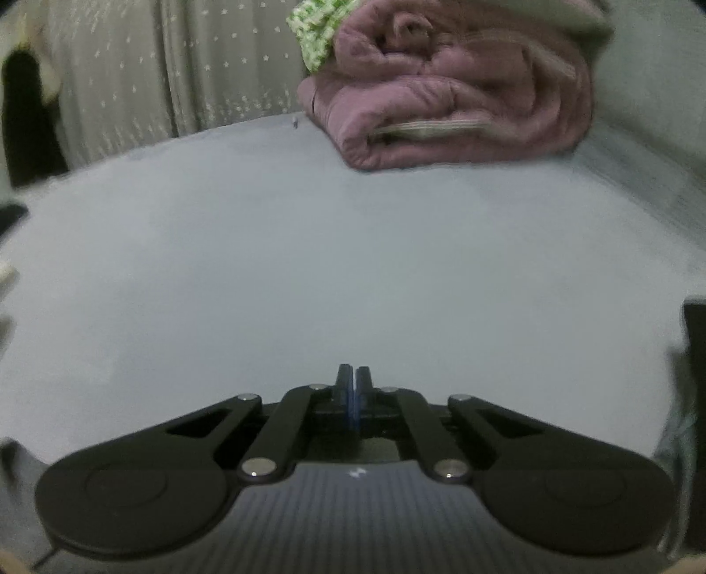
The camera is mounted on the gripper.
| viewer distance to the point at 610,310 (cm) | 20 |
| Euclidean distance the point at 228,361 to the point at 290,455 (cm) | 15 |
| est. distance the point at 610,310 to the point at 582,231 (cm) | 13 |
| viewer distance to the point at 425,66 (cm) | 40 |
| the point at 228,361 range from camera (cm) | 19 |
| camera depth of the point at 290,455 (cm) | 6 |
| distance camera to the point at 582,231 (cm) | 30 |
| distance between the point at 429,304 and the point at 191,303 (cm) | 18 |
